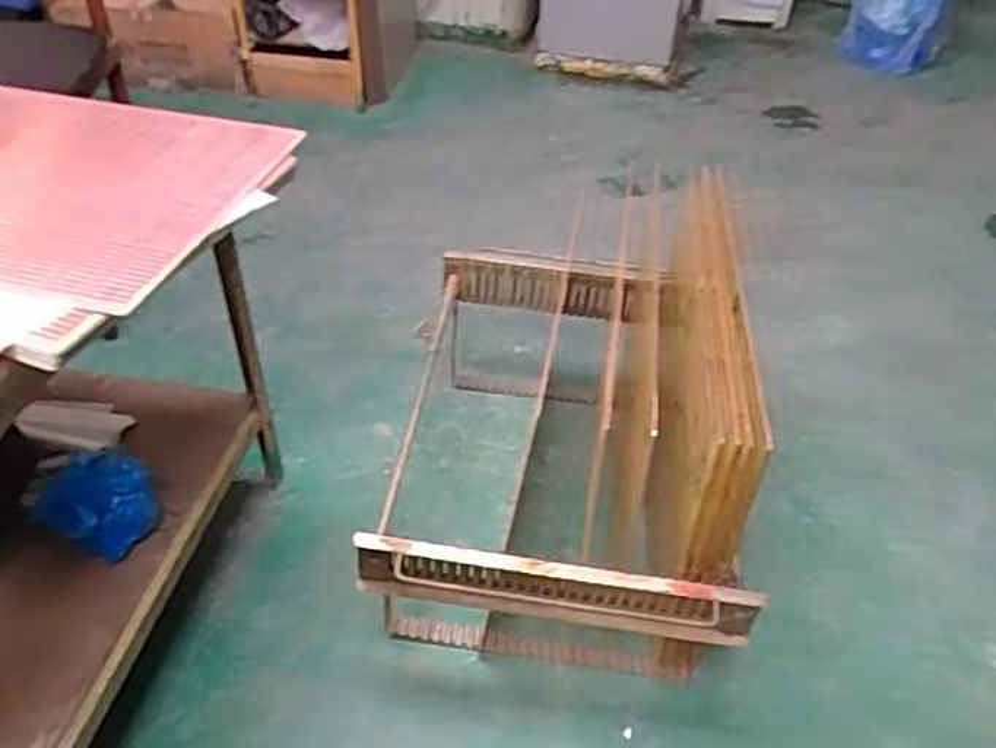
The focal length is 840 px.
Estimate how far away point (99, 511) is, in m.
0.842
